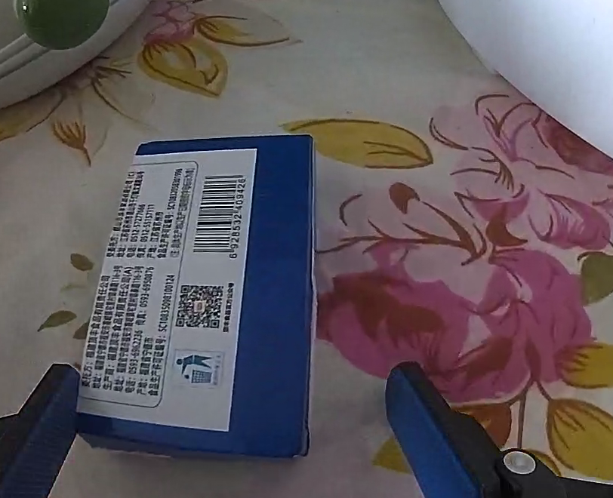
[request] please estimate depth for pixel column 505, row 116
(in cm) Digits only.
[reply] 16.3
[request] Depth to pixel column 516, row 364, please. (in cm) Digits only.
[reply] 12.4
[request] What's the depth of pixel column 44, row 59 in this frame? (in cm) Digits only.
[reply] 15.9
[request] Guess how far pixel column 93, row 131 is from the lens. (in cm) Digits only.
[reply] 17.1
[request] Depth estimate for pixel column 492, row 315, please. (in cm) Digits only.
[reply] 13.1
